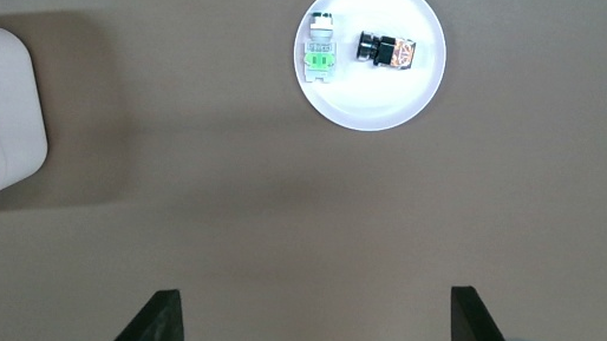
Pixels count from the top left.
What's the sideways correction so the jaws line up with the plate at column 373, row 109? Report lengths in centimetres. right: 5 cm
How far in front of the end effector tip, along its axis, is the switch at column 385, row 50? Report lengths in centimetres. 40 cm
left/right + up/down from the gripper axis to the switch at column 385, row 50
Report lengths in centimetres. right: 6 cm, up: 11 cm
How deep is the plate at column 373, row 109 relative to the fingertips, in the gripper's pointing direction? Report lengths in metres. 0.43 m
